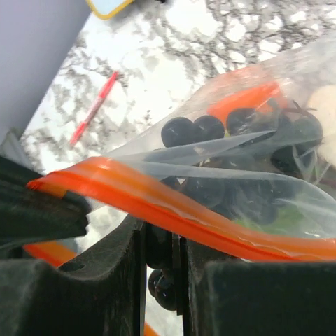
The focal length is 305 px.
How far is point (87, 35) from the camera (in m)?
0.52
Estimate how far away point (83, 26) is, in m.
0.53
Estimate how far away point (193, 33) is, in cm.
38.5
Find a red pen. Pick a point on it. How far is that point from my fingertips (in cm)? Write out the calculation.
Where the fingertips would meet: at (163, 207), depth: about 14.9 cm
Red pen: at (95, 105), depth: about 47.3 cm
Ahead = object depth - fingertip depth = 47.3 - 14.9 = 32.4 cm
Right of the fingertips: about -12.1 cm
Down from the fingertips: about -11.9 cm
Straight-line distance = sqrt(ahead^2 + right^2 + down^2) = sqrt(32.4^2 + (-12.1)^2 + (-11.9)^2) = 36.6 cm
